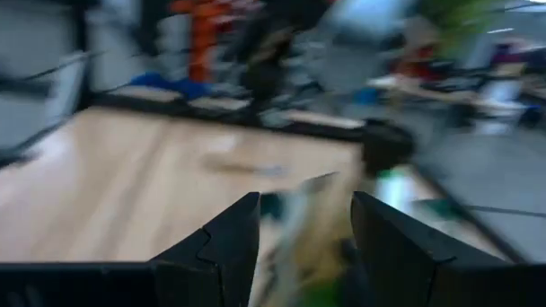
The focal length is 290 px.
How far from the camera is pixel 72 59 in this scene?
1.860 feet

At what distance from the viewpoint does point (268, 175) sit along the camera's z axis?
1.692 ft

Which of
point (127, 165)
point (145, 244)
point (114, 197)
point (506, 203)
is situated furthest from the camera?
point (506, 203)

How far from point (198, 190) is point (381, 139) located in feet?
1.11

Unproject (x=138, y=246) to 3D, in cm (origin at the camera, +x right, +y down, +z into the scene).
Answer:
(-14.9, 10.3, 32.4)

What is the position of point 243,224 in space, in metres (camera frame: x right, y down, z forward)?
(-0.008, 0.019, 0.079)

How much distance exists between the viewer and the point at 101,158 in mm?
462

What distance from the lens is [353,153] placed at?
0.69 m

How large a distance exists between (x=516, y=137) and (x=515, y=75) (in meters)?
0.98

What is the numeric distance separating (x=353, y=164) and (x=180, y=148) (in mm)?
358

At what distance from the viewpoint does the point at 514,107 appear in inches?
141.52

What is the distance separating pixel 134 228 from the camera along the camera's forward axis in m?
0.35

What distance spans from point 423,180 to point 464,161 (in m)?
3.04

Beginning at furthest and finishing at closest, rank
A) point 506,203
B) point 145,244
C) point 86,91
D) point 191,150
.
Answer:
1. point 506,203
2. point 86,91
3. point 191,150
4. point 145,244

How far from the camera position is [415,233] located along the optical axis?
71mm

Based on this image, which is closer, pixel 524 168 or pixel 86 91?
pixel 86 91

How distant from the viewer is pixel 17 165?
1.333ft

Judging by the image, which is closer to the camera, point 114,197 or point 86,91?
point 114,197

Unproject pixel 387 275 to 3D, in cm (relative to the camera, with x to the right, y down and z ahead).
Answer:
(3.1, 3.3, 7.9)

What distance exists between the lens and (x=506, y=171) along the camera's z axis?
3.07 metres

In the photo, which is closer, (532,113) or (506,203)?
(506,203)

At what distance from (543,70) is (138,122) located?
186.13 inches
